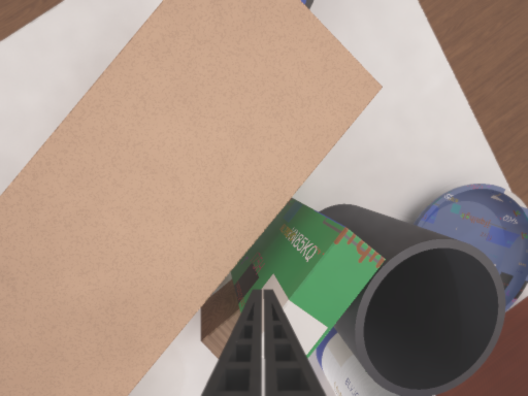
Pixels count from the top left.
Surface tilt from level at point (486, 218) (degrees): 0 degrees
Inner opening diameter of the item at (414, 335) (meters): 0.079m
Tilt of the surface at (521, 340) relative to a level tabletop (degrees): 90 degrees
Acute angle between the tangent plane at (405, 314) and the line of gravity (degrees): 1 degree
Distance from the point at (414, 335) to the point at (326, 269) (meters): 0.119m
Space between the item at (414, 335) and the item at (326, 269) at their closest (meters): 0.007m
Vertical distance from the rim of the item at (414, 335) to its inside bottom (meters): 0.114m
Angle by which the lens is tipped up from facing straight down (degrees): 14 degrees
